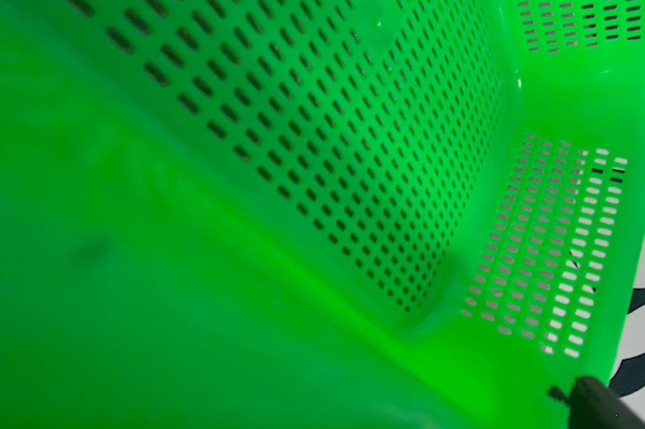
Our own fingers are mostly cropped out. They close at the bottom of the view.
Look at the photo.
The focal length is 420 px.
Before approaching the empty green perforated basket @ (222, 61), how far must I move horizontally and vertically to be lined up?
5.1 centimeters to the left / 5.4 centimeters up

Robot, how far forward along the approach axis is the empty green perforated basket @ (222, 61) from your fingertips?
7.5 centimeters

